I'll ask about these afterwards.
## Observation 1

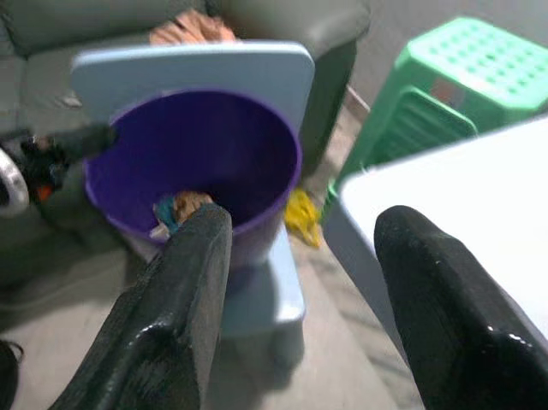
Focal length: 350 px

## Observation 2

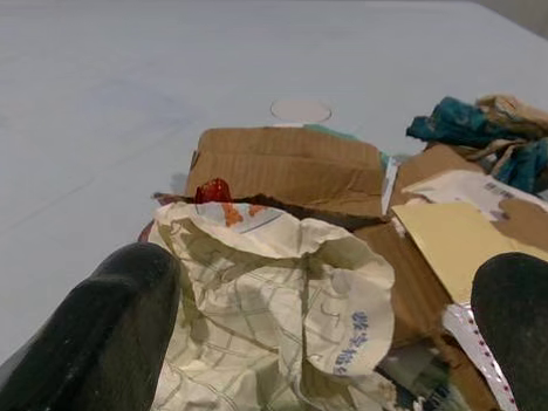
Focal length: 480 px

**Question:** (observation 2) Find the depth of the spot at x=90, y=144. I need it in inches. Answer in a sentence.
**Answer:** It's about 13.0 inches away.

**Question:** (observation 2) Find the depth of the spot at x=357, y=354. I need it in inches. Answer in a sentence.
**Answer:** It's 5.4 inches away.

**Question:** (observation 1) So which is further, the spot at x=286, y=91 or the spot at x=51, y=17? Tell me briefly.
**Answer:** Probably the spot at x=51, y=17.

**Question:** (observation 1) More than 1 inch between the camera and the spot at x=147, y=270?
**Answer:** yep

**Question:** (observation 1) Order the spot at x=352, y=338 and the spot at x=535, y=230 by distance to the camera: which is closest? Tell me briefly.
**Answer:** The spot at x=535, y=230, I think.

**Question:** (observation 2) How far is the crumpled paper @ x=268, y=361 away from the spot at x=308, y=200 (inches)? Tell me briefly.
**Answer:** Just about 4.3 inches.

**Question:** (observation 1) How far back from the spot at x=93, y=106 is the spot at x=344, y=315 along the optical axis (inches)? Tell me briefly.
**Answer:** 15.8 inches, approximately.

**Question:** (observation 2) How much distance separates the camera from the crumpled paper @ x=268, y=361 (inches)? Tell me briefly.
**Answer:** Looks like 5.6 inches.

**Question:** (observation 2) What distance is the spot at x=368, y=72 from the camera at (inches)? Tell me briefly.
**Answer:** Depth: 18.0 inches.

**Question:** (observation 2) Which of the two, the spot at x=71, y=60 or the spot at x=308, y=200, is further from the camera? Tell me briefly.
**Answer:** Probably the spot at x=71, y=60.

